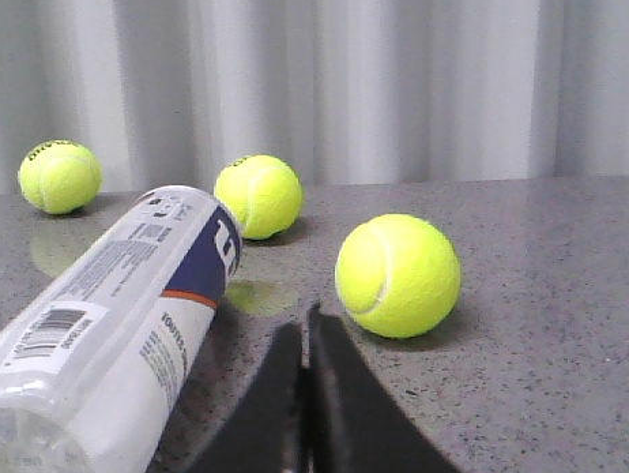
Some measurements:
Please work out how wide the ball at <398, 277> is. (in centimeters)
~6.6 cm
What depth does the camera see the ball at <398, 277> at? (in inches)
~13.2 in
